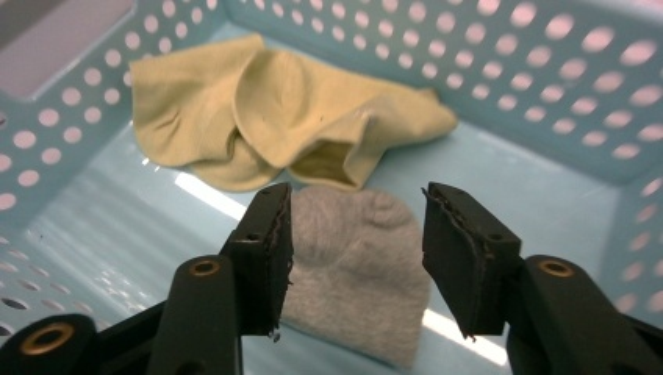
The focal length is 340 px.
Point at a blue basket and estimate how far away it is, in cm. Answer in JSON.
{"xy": [544, 67], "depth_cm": 15.4}
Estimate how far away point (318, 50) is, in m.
0.223
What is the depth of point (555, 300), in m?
0.057
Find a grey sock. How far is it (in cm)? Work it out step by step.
Location: (357, 292)
Edges: (351, 347), (365, 190)
Size in the image = sqrt((365 - 351)^2 + (347 - 190)^2) = 158 px
True size: about 7.3 cm
Distance from the camera = focal length * true size / size in the image = 340 * 7.3 / 158 = 15.7 cm
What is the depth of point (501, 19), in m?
0.148
